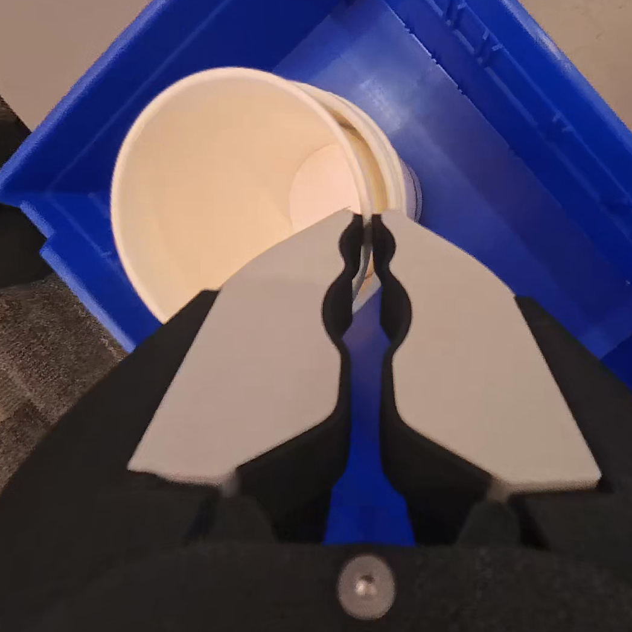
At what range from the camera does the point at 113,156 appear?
254 millimetres

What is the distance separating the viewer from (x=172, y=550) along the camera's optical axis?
61 mm

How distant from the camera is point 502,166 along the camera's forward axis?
264mm

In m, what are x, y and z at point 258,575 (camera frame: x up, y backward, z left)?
(-0.026, -0.055, 0.005)

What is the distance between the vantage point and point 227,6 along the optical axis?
8.17 inches

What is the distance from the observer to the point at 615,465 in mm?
64

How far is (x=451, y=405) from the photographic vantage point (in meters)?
0.074

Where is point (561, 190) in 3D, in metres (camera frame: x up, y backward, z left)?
(0.071, -0.247, -0.138)

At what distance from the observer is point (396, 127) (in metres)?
0.272

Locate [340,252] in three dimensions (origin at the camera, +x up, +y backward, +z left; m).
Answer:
(0.015, -0.106, -0.006)

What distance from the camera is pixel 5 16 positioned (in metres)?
0.307

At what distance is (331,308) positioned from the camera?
95 millimetres
